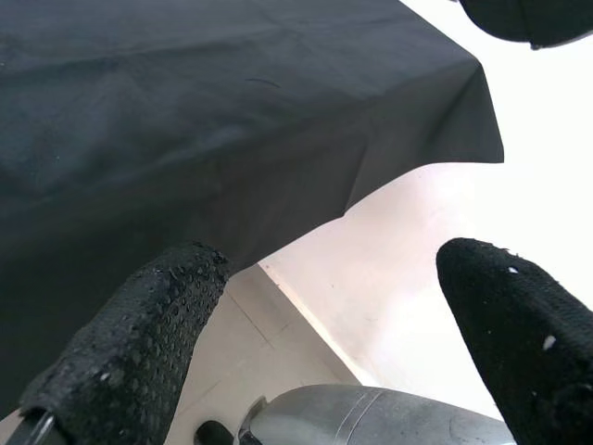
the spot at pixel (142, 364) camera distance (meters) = 0.06
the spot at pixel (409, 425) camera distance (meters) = 0.24
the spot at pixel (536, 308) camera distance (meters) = 0.07
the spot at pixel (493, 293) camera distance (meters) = 0.08
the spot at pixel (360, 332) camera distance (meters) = 0.79
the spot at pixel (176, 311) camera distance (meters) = 0.07
